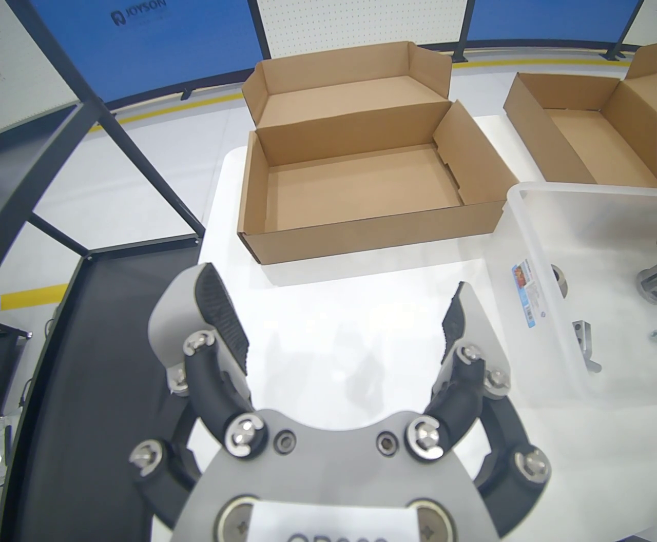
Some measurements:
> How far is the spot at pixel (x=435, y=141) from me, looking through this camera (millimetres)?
It's about 408 millimetres away.
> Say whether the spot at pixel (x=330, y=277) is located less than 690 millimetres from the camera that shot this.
yes
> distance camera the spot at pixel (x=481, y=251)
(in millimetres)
Looks like 301 millimetres.
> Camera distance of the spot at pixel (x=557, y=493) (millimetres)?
Looks like 182 millimetres.
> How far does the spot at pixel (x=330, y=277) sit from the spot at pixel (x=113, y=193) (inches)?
Just about 59.5 inches.
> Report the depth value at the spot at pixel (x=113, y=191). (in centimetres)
It's about 123.0 centimetres away.
